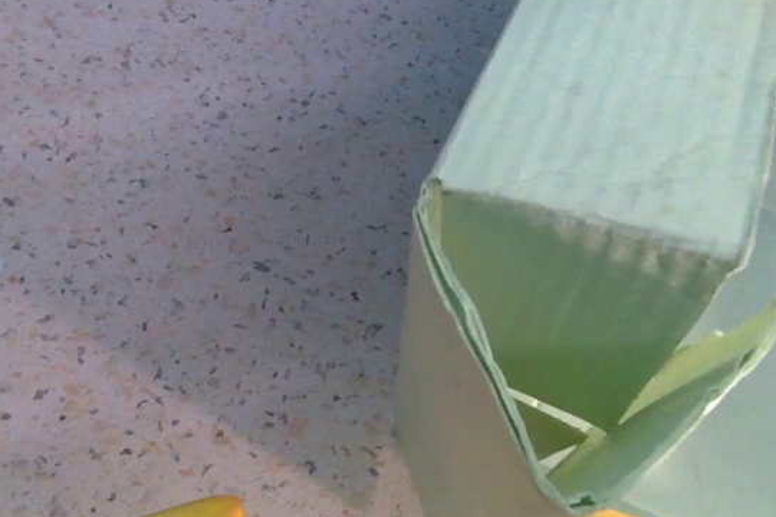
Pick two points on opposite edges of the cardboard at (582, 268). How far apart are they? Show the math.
Physical size ≈ 3.9 cm
Edge pixels: (411, 263), (729, 274)
Size in pixels = √((729 − 411)² + (274 − 263)²) = 318 px
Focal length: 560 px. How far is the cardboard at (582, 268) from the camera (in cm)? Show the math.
Distance = focal length × physical size ÷ size in pixels = 560 × 3.9 ÷ 318 = 6.9 cm
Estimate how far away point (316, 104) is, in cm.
19.7
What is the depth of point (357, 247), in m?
0.179
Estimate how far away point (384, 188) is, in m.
0.190
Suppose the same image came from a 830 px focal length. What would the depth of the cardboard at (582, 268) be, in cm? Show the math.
Distance = focal length × physical size ÷ size in pixels = 830 × 3.9 ÷ 318 = 10.2 cm
